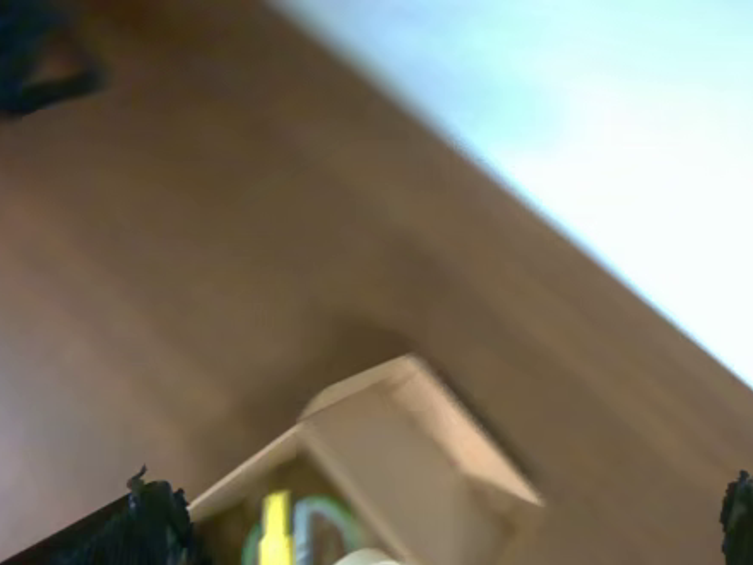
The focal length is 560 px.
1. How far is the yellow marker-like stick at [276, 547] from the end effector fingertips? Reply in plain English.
404 millimeters away.
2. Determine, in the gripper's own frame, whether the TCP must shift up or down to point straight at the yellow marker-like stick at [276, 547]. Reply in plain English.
Shift down.
